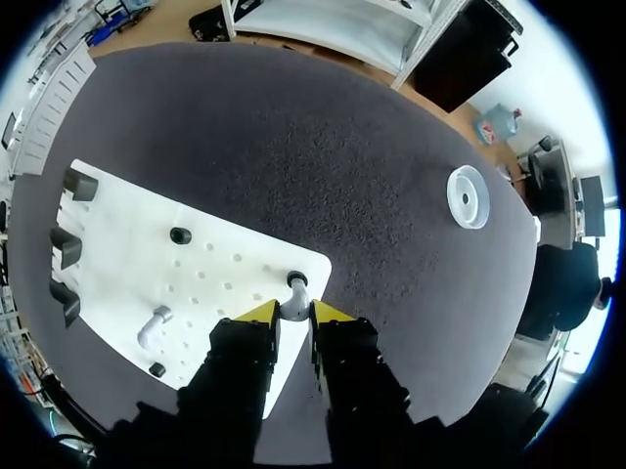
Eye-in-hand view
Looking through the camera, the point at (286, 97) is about 0.144 metres away.
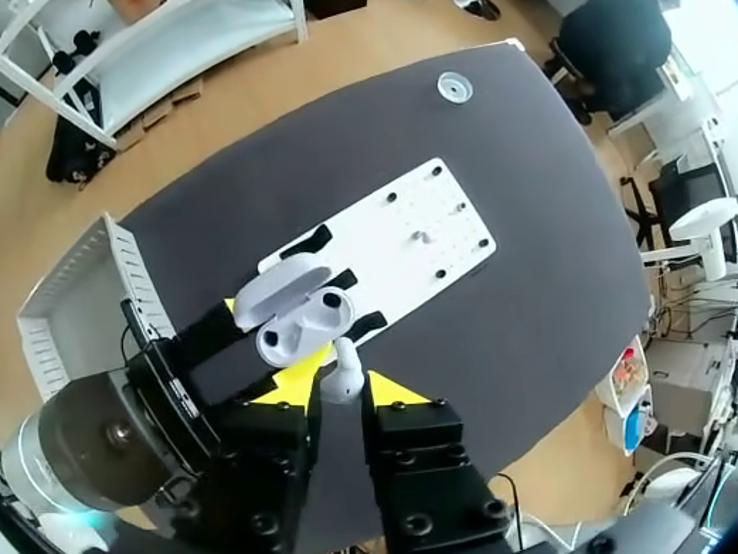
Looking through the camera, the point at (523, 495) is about 1.148 metres away.
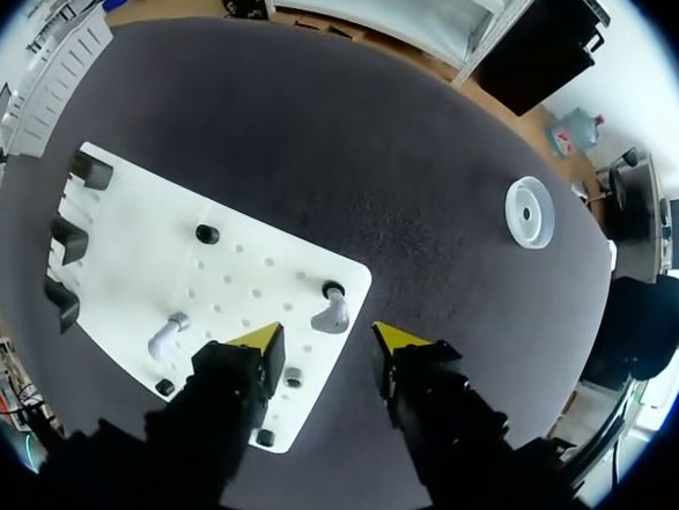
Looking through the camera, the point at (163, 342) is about 0.102 metres away.
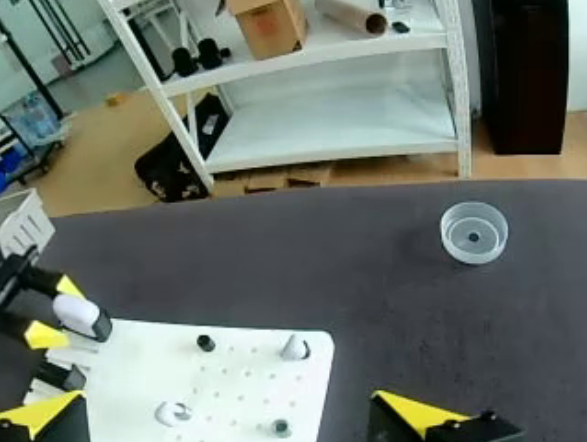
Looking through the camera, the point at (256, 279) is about 0.350 metres away.
